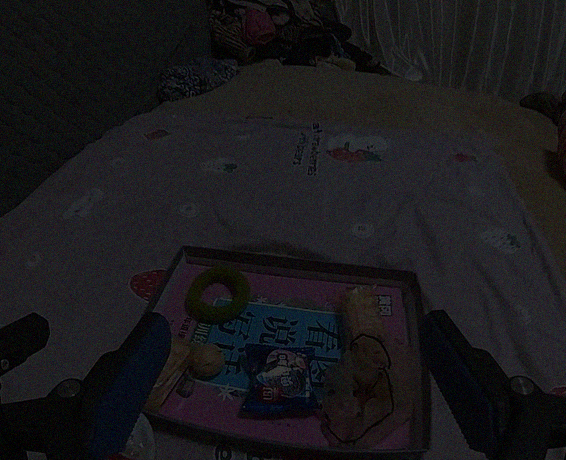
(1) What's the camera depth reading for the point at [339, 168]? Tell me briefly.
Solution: About 25.8 inches from the camera.
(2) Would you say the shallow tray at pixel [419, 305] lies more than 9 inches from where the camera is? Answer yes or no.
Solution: yes
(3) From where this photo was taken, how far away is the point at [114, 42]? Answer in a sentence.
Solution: Its depth is about 34.4 inches.
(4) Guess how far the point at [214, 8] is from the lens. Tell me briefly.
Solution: Close to 59.5 inches.
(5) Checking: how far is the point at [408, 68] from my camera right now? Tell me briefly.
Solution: Depth: 79.7 inches.
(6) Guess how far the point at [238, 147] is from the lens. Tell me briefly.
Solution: Roughly 28.3 inches.
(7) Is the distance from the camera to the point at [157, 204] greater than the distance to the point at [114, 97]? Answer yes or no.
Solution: no
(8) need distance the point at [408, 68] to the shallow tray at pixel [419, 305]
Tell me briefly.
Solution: Straight line: 84.2 inches.
